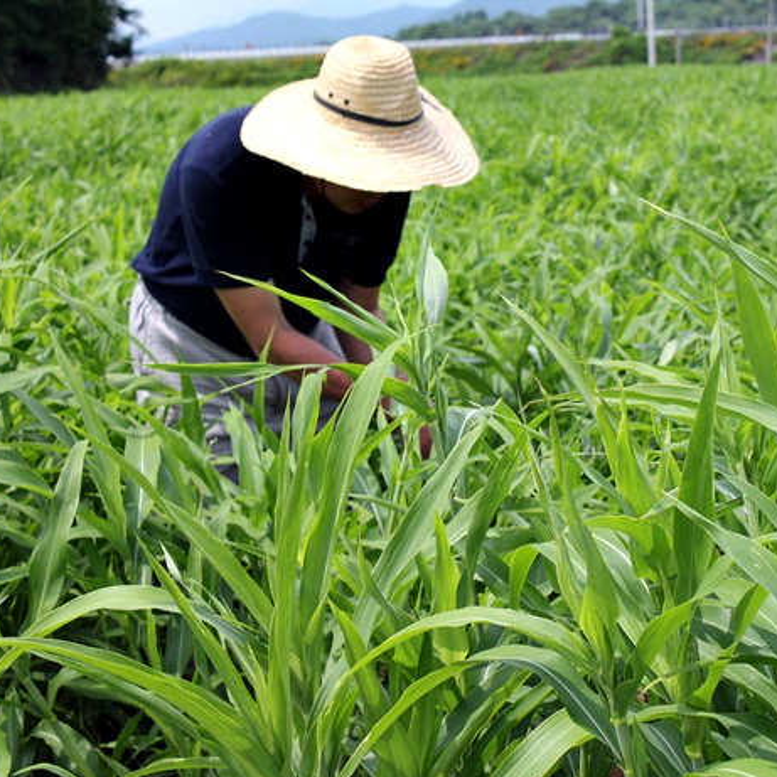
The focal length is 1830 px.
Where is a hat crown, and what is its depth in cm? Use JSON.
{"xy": [369, 80], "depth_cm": 299.6}
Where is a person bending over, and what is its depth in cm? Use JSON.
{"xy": [289, 225], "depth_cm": 322.8}
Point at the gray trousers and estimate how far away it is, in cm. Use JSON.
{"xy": [211, 390], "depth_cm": 351.1}
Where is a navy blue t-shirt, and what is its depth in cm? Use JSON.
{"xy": [253, 235], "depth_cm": 315.7}
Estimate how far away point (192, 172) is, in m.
3.122
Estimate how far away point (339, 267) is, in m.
3.424
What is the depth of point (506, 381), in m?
3.341
